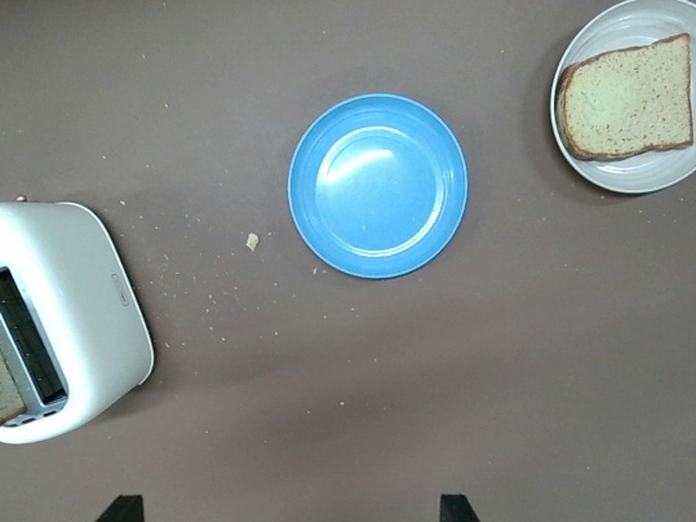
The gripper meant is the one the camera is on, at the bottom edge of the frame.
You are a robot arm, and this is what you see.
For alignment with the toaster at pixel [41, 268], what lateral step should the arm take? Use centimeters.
Left by 24.3 centimeters.
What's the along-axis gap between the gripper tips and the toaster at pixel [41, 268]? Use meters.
0.285 meters.
